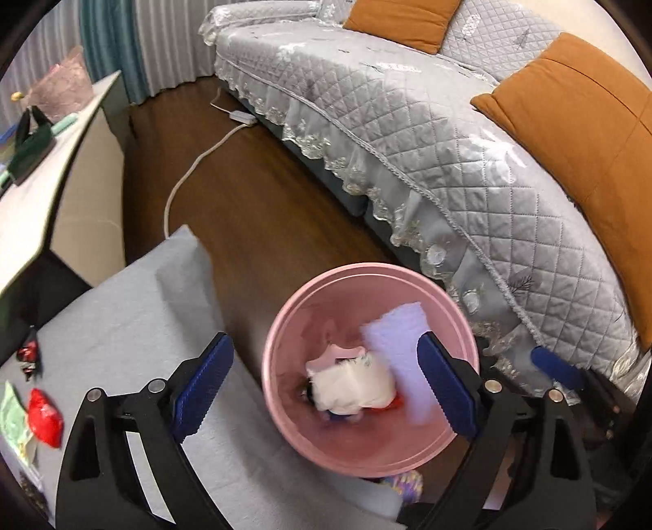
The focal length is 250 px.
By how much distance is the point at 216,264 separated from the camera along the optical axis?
1.927 ft

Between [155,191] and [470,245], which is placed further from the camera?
[155,191]

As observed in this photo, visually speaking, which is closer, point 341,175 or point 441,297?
point 441,297

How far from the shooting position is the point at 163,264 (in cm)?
25.4

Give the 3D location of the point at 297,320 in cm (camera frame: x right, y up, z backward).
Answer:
(-3.5, -6.4, -29.2)

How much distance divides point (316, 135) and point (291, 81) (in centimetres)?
17.7

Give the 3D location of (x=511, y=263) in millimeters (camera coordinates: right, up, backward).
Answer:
(262, 4, -286)

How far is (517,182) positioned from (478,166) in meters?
0.058

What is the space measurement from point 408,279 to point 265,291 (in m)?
0.360

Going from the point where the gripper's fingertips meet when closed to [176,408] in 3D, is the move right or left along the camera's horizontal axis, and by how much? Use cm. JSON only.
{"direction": "left", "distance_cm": 4.7}

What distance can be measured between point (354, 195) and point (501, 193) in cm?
33.7

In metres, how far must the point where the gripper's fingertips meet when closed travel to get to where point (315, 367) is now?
0.258

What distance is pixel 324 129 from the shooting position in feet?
1.692

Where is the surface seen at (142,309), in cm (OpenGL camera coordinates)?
(-19.4, -4.6, -21.0)

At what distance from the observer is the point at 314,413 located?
0.324 m

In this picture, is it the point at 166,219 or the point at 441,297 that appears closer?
the point at 441,297

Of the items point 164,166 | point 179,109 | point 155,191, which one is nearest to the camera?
point 155,191

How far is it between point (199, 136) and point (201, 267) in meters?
0.889

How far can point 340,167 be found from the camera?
21.22 inches

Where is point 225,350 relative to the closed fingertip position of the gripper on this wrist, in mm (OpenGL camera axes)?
(-44, -3, 31)

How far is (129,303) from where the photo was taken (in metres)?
0.209

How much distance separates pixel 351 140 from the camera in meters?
0.466

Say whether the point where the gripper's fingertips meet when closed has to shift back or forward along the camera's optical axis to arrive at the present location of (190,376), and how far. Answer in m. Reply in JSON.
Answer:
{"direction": "back", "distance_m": 0.058}

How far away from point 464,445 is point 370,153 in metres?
0.677

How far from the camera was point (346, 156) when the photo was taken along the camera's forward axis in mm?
500

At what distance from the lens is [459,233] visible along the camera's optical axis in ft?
1.160

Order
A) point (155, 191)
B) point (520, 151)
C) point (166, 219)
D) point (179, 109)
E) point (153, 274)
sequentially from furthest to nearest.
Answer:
1. point (179, 109)
2. point (155, 191)
3. point (166, 219)
4. point (520, 151)
5. point (153, 274)
